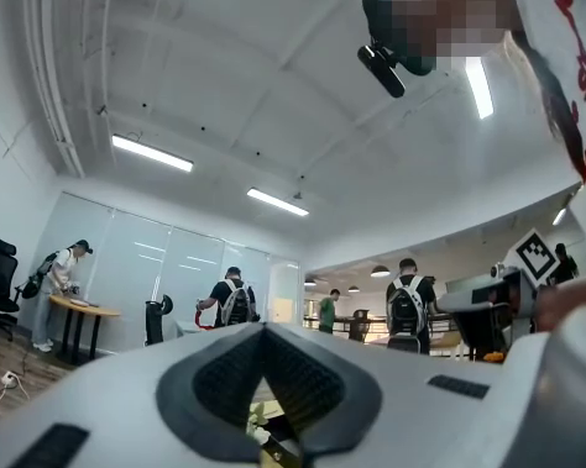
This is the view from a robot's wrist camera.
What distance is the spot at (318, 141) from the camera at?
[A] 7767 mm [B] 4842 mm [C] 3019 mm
C
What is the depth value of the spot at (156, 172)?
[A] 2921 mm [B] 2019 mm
A
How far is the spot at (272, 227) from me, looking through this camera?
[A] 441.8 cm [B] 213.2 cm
A
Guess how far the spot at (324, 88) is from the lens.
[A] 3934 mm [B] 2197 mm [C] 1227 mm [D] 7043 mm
B
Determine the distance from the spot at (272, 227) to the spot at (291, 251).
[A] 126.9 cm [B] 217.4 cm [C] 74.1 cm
C
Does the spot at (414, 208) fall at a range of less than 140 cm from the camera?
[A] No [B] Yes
A
